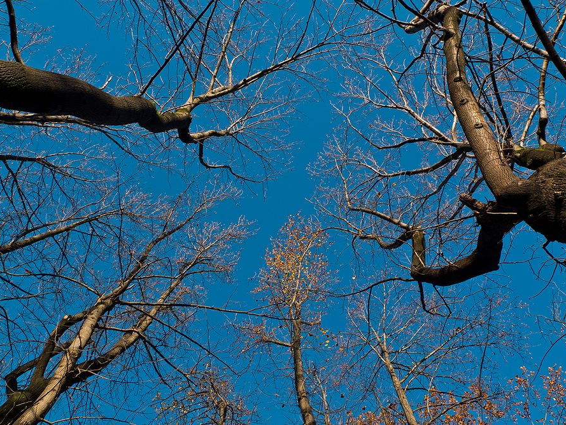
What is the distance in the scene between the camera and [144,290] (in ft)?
12.1

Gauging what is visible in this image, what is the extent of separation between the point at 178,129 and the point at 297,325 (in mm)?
6159

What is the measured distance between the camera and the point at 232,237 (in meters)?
7.52

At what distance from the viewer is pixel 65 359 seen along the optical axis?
407cm

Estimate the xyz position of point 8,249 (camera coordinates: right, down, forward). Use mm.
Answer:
(-2122, 286, 3153)

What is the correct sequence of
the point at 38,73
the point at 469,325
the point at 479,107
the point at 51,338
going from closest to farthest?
the point at 38,73, the point at 51,338, the point at 479,107, the point at 469,325

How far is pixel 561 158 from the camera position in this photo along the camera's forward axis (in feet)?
8.49

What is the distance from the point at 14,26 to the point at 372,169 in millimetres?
3646

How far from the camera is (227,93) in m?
4.08

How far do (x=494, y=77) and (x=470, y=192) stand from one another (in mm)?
1209

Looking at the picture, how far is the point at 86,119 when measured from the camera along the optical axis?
2596 mm

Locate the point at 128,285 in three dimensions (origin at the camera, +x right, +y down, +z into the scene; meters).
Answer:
(-1.30, 0.61, 3.40)

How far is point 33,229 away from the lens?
2.97m

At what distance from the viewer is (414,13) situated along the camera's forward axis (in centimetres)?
208

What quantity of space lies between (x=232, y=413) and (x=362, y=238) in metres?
2.14

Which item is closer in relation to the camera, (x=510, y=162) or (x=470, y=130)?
(x=470, y=130)

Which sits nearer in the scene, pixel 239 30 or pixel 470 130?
pixel 470 130

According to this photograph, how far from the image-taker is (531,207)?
244 centimetres

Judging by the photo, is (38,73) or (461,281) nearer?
(38,73)

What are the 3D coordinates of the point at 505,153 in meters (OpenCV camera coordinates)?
(1.92, -0.51, 3.42)

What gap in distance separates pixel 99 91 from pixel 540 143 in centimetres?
333

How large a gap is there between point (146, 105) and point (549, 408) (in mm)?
6469

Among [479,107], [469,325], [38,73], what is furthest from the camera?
[469,325]
